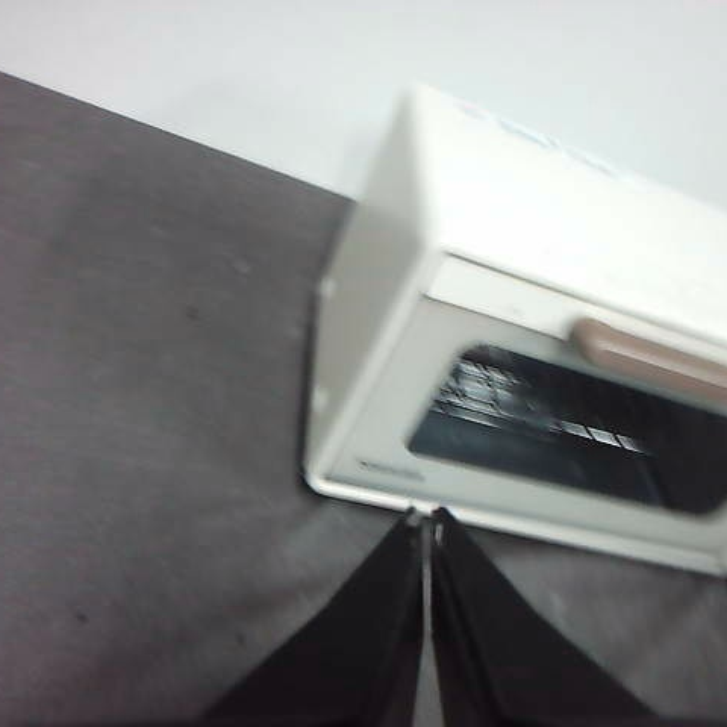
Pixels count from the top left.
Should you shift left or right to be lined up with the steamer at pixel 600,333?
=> Right.
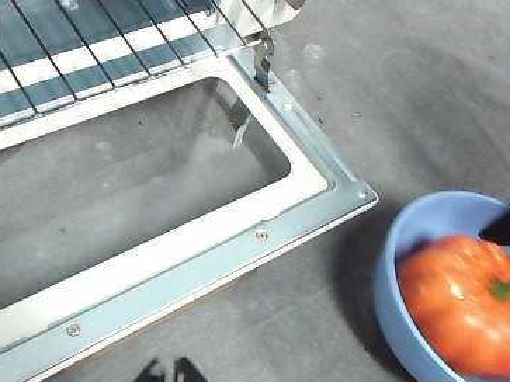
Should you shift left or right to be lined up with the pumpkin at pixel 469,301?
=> Right.
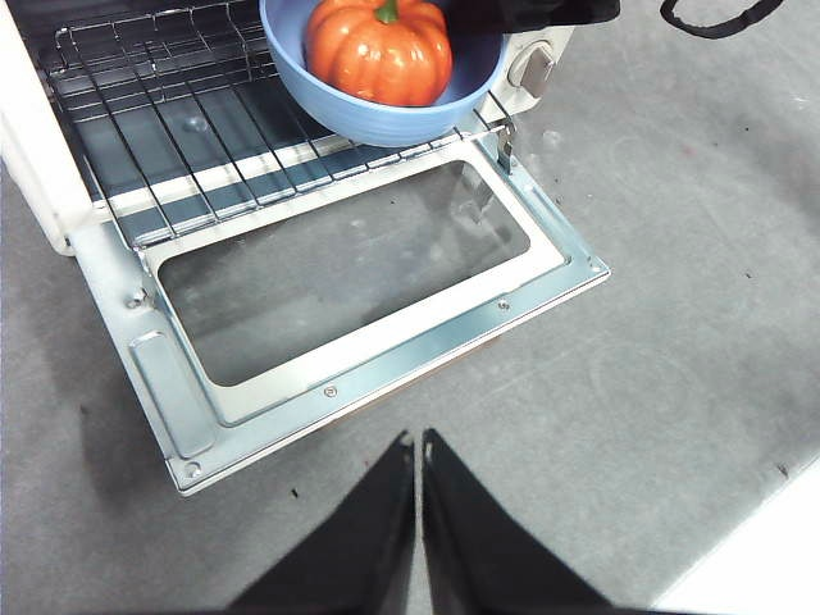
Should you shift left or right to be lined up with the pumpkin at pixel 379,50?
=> Left.
